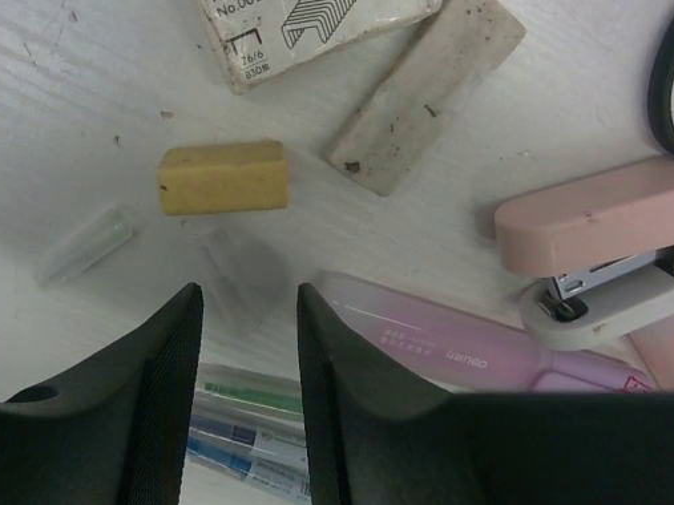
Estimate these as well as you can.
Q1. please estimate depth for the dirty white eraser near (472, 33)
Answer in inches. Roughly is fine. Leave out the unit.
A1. 5

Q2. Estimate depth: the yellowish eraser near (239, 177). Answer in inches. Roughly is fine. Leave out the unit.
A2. 5

